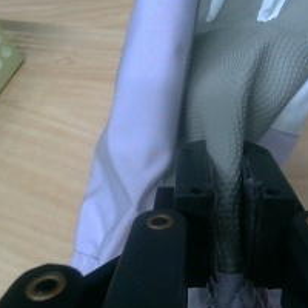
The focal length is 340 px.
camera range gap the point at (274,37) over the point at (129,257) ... 4 centimetres
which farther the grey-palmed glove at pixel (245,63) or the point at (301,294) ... the grey-palmed glove at pixel (245,63)
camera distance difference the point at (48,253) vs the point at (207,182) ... 15 centimetres
